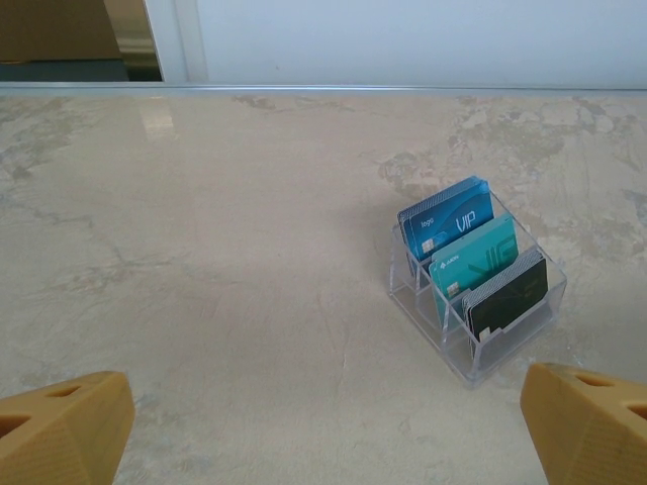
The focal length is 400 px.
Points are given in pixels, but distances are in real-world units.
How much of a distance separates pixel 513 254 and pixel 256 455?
24.3 centimetres

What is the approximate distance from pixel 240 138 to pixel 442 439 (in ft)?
1.14

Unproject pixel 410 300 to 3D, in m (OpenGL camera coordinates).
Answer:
(0.076, -0.050, -0.326)

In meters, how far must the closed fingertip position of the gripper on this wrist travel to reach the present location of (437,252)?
0.21

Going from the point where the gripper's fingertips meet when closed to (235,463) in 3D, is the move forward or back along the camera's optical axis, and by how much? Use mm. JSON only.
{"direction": "forward", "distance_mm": 154}

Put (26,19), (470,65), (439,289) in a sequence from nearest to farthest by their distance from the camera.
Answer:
1. (439,289)
2. (470,65)
3. (26,19)

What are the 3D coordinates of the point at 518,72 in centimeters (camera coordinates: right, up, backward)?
(31.7, 26.8, -62.4)

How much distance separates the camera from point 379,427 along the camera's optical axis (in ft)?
0.88

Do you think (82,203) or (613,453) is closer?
(613,453)

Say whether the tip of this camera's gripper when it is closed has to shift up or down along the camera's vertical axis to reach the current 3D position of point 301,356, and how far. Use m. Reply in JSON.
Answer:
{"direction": "down", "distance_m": 0.052}

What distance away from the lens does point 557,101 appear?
53.9 centimetres

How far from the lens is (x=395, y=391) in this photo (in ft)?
0.93

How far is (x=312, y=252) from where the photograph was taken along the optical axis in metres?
0.35

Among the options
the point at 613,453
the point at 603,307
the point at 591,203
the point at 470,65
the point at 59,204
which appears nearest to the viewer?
the point at 613,453

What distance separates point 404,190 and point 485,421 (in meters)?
0.23

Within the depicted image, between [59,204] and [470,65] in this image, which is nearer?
[59,204]

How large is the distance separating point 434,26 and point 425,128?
18.5cm

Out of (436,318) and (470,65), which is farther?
(470,65)

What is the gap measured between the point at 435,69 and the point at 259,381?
536mm

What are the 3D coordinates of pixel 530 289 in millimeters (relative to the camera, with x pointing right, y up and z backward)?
(160, -38, -298)

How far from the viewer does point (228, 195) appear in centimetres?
38.6

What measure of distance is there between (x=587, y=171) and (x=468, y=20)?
0.881 feet

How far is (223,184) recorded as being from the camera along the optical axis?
39.5 cm

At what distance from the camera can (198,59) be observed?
0.56 m

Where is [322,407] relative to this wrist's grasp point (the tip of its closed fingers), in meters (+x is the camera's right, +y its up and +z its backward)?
(0.002, -0.082, -0.179)

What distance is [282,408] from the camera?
270 mm

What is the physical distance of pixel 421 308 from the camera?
29.8cm
